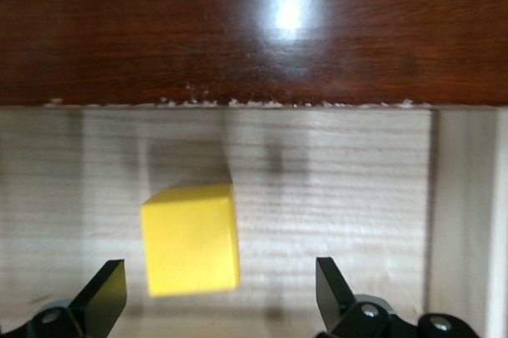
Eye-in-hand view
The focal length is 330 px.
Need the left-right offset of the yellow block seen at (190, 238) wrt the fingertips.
1.4 cm left
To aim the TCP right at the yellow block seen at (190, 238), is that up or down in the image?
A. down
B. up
B
